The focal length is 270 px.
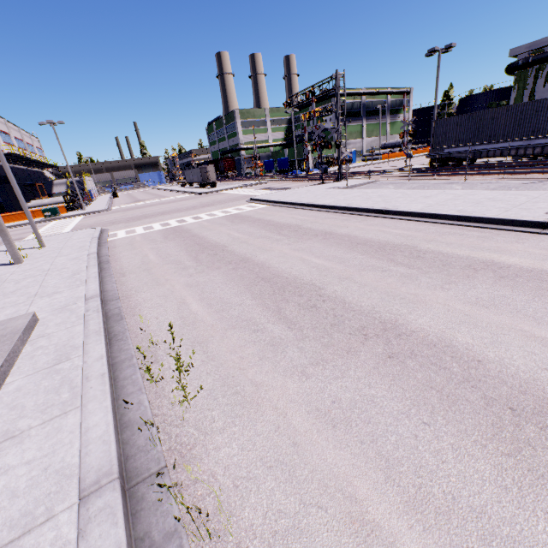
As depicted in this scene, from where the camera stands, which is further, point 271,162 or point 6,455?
point 271,162

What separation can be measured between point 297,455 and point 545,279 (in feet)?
20.1

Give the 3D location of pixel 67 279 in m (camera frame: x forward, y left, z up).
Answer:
(8.77, 6.62, -0.18)

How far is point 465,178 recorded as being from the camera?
57.9 ft

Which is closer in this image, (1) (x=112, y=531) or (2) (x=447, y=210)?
(1) (x=112, y=531)

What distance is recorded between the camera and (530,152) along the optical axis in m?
18.6

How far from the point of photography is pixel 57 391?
3.92 meters

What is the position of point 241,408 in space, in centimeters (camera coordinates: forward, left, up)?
(356, 43, -175)

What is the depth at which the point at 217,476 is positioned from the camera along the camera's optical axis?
2811 millimetres

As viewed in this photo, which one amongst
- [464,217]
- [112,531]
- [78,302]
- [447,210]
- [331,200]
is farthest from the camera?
[331,200]

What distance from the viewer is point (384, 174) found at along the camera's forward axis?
2667cm

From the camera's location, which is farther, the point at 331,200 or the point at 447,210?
the point at 331,200

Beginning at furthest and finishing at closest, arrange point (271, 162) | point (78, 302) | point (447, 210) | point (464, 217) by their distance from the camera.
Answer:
point (271, 162)
point (447, 210)
point (464, 217)
point (78, 302)

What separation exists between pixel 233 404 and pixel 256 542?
4.91 ft

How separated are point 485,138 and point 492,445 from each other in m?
25.5

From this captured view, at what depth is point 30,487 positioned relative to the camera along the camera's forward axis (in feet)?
8.80

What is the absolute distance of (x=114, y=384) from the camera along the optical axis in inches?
165

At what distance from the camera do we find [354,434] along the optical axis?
3.04m

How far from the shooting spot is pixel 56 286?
27.1 ft

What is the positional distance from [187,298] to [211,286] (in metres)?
0.76

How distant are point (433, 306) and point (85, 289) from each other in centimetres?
867

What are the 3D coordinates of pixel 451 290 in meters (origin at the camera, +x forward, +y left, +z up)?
(5.61, -3.63, -0.34)

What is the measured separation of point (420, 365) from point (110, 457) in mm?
3947
